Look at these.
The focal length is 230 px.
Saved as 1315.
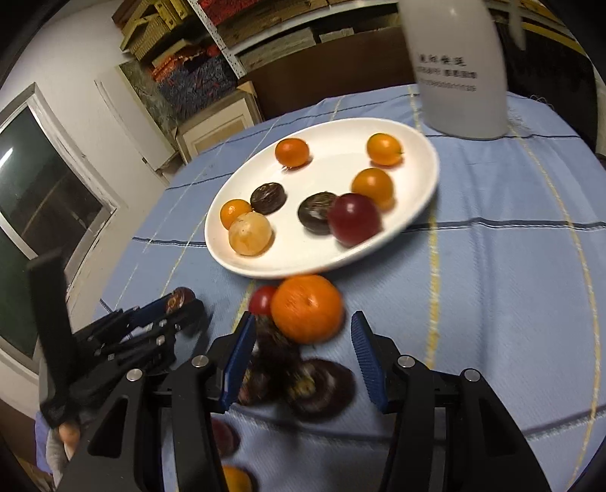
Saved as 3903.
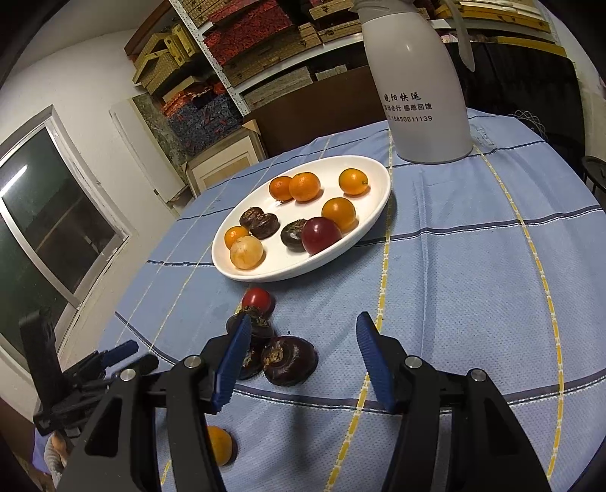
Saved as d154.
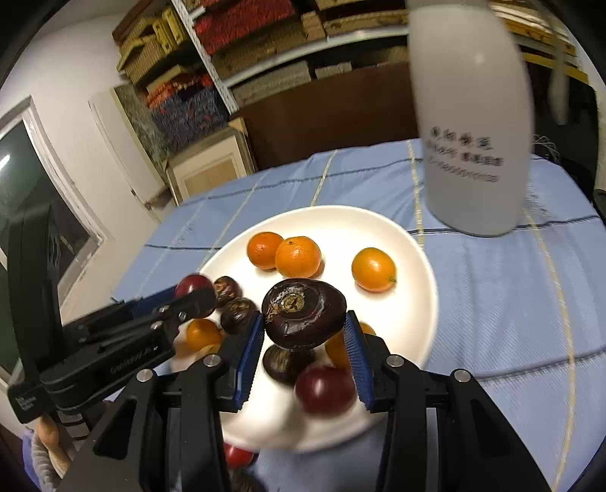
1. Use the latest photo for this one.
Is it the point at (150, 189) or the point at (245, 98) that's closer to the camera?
The point at (245, 98), it seems.
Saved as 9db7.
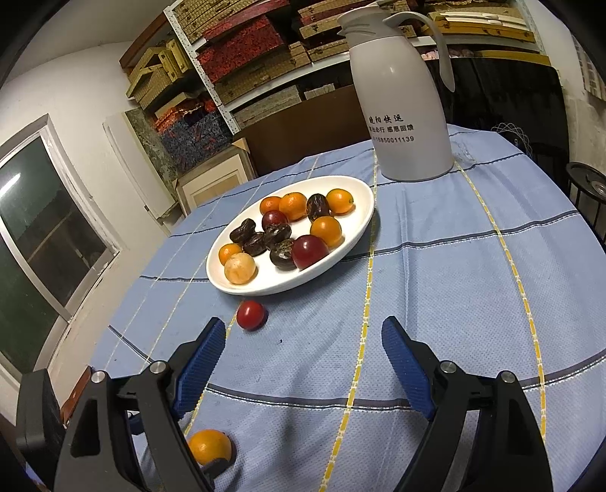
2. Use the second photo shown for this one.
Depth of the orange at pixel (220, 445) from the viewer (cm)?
12.5 cm.
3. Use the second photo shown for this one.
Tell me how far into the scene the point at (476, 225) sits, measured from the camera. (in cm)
The point at (476, 225) sits about 18.7 cm away.
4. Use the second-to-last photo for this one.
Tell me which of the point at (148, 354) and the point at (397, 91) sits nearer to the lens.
Pretty sure it's the point at (148, 354).
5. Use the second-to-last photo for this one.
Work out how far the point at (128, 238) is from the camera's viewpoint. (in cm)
The camera is 107.8 cm from the point at (128, 238).
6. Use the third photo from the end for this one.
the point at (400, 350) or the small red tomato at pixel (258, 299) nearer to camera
It's the point at (400, 350).
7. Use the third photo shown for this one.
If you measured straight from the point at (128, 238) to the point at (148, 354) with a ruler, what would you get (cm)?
138.5 cm
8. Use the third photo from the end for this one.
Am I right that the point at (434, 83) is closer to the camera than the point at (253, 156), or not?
yep
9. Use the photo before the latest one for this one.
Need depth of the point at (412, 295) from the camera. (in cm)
The camera is 17.2 cm from the point at (412, 295).
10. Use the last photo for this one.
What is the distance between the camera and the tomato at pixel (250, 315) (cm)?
The camera is 23.3 cm from the tomato at pixel (250, 315).
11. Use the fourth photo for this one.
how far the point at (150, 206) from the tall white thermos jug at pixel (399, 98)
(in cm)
It comes to 155.5 cm.
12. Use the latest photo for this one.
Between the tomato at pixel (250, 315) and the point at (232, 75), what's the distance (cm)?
roughly 123.9 cm
